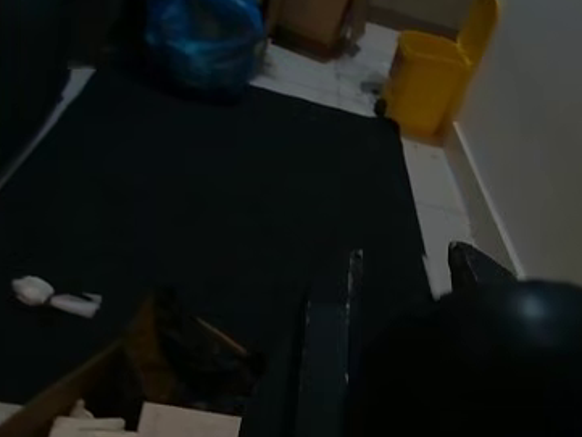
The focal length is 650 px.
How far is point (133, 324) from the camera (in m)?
0.775
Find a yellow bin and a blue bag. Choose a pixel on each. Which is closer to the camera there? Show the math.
Yellow bin: pixel (436, 99), depth ≈ 185.6 cm
Blue bag: pixel (205, 33), depth ≈ 167.5 cm
Compare the depths: 167.5 < 185.6
Answer: blue bag
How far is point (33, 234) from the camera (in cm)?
111.6
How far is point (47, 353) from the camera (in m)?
0.929
